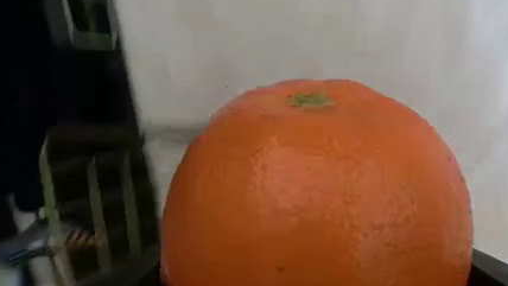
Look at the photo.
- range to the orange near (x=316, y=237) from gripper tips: 4 cm
